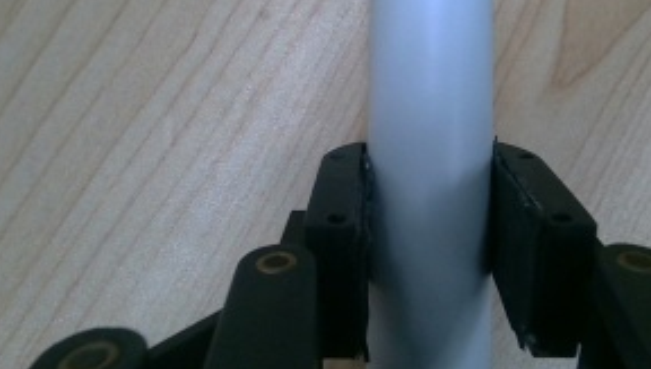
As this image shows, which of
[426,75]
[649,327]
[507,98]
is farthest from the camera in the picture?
[507,98]

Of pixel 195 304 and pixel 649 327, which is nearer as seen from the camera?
pixel 649 327

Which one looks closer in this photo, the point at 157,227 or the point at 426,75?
the point at 426,75

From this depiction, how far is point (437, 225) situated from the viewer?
81 mm

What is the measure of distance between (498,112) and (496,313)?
0.151ft

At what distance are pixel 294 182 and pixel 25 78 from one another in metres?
0.063

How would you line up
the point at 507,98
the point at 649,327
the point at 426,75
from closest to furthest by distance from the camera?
the point at 649,327
the point at 426,75
the point at 507,98

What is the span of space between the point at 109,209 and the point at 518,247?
0.088 meters

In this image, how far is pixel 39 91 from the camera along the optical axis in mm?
114

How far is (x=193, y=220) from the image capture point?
11.5 centimetres

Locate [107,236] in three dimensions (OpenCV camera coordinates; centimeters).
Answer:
(-4.8, 1.1, 11.6)

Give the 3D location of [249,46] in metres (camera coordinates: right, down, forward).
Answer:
(-0.017, -0.031, 0.110)

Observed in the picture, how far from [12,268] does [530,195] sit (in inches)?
4.40

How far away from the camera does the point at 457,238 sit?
8.2 cm

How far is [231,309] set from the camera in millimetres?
63

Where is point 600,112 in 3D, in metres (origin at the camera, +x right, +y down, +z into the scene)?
(0.064, -0.017, 0.107)

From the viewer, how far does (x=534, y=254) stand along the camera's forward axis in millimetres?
70

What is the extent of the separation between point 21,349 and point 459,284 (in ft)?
0.328

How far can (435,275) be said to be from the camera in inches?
3.23

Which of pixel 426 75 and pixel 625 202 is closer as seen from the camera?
pixel 426 75

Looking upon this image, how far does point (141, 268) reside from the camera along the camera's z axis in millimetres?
116

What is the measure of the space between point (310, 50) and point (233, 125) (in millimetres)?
24

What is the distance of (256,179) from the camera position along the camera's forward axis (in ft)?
0.370
